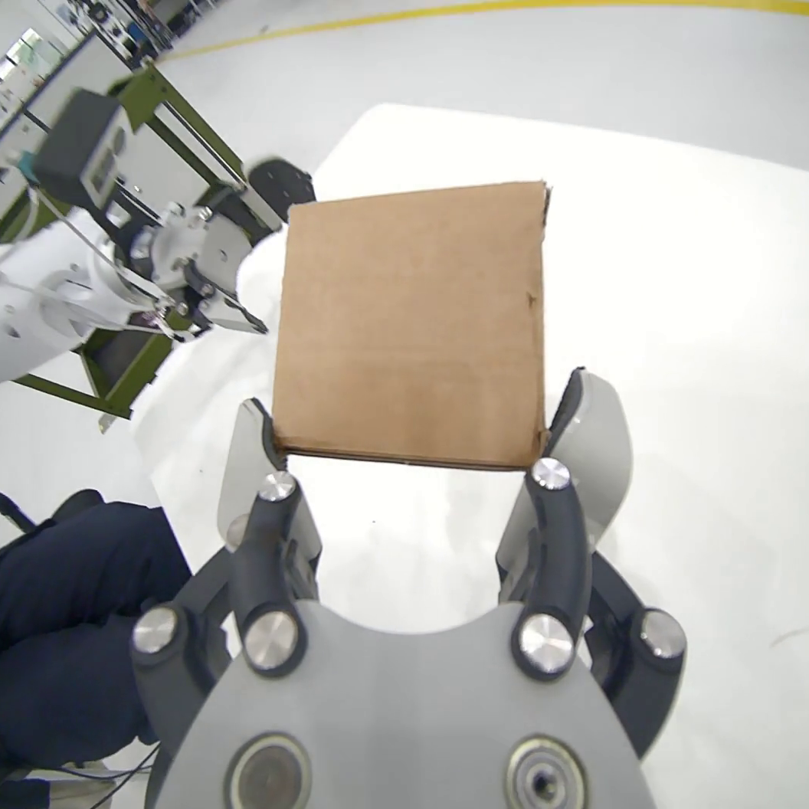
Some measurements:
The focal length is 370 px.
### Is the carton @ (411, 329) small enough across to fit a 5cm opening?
no

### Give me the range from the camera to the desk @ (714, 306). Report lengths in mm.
247

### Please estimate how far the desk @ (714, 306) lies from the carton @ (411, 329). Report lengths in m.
0.258

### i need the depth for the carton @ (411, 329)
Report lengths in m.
0.103

